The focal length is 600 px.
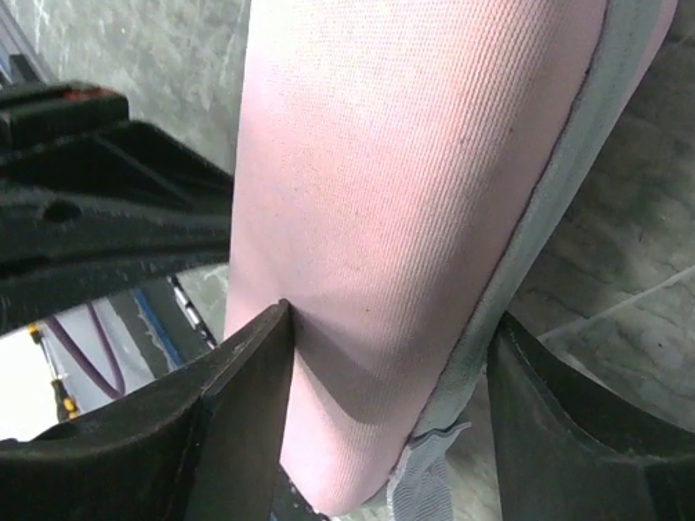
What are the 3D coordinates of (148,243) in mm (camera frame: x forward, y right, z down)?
(197, -62, -5)

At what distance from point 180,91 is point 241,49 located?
0.070 meters

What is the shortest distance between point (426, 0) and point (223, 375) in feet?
0.219

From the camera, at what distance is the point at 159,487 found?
0.228ft

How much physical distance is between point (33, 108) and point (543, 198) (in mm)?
170

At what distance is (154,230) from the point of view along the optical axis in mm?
195

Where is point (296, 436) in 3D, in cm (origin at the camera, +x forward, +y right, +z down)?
(16.4, -1.3, 4.7)

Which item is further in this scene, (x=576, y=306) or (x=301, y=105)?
(x=576, y=306)

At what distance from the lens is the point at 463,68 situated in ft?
0.283

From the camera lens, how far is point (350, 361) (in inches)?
5.21

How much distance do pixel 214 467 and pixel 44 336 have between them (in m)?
0.957

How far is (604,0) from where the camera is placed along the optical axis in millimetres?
81

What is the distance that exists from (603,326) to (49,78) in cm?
48.6

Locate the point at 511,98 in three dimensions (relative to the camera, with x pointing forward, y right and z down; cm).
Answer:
(8.5, 2.4, -2.4)

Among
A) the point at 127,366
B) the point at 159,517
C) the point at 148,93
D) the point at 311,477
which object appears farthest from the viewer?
the point at 127,366

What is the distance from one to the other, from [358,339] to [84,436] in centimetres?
6.3

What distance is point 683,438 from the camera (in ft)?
0.227

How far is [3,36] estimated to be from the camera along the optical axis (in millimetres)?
566

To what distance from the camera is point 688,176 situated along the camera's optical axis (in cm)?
10.9

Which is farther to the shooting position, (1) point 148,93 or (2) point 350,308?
(1) point 148,93

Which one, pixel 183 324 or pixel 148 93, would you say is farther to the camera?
pixel 183 324

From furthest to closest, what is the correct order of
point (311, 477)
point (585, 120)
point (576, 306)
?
point (311, 477)
point (576, 306)
point (585, 120)

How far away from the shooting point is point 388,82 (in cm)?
9.8
